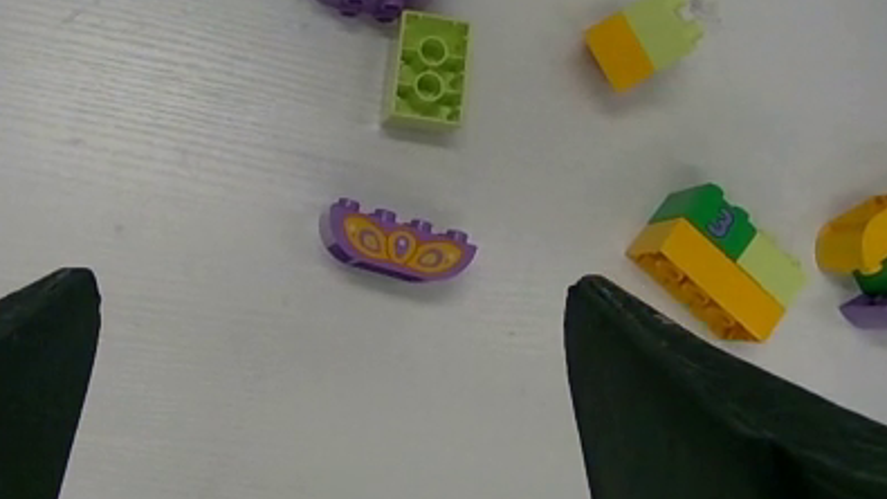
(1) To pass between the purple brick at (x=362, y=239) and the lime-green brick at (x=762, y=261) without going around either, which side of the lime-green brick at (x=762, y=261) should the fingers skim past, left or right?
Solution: left
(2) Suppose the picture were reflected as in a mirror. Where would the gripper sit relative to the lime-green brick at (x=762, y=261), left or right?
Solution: right
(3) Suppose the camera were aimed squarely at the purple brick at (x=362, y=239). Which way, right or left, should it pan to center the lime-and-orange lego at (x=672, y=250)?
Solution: right
